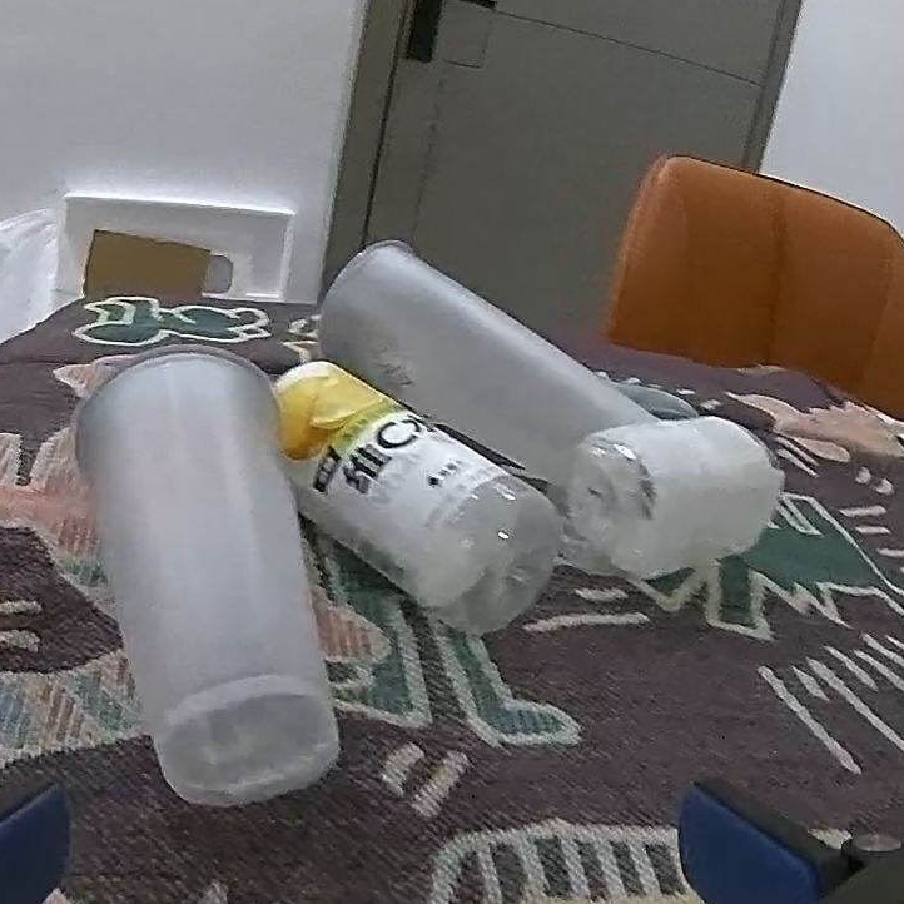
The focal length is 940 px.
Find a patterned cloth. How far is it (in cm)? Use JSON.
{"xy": [481, 872], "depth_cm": 26.6}
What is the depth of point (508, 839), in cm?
27.9
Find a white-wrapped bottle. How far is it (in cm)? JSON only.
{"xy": [466, 537], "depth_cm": 34.1}
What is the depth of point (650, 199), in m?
0.886
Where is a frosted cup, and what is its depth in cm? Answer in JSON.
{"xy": [174, 442], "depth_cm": 30.4}
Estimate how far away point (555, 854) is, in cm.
27.6
